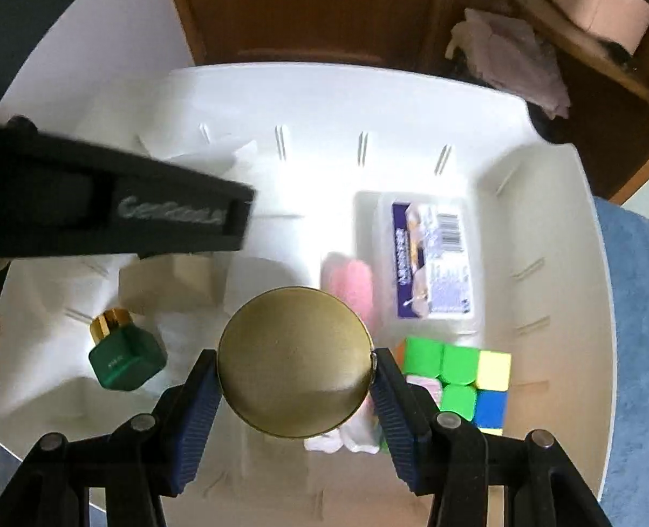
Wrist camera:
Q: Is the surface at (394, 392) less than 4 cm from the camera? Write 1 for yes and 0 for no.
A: 0
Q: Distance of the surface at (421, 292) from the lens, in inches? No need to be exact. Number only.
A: 7
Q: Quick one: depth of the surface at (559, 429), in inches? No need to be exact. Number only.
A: 5
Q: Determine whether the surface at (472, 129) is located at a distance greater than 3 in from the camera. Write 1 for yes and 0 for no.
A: 1
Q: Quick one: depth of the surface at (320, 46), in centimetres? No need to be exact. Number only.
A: 98
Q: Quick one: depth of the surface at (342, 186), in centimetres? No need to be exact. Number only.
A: 23
